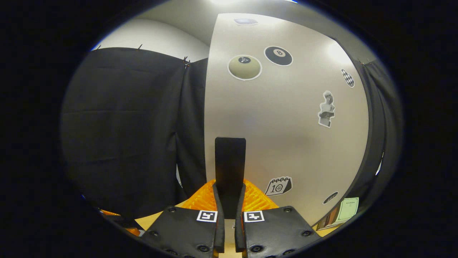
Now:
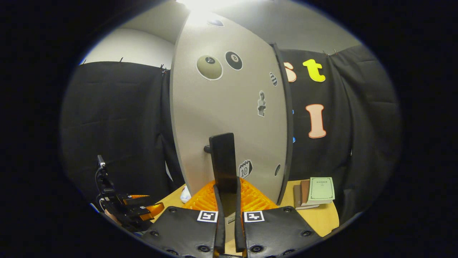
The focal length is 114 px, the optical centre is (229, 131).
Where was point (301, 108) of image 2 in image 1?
hidden
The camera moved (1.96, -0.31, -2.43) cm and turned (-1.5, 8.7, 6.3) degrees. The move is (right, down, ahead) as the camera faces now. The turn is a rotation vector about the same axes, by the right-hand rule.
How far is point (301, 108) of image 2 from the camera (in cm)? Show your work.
Match in image 1: hidden, so can't triangulate
Estimated depth ≈ 61.9 cm
